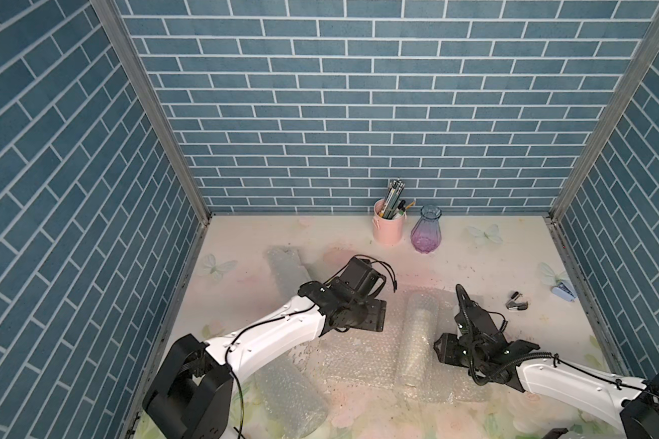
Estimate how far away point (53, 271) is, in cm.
66.8
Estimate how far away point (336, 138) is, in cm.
104.9
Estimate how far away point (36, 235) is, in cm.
63.0
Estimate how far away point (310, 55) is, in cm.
87.3
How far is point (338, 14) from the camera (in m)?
0.808
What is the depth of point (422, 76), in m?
0.913
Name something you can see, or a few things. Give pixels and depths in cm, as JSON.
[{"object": "purple vase", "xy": [427, 232], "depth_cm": 107.3}, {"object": "pink pen cup", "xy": [387, 231], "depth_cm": 112.3}, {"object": "pens in cup", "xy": [393, 206], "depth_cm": 110.1}, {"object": "small blue white object", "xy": [564, 290], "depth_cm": 103.1}]
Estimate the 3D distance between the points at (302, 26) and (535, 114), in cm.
63.7
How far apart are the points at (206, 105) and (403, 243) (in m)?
0.674
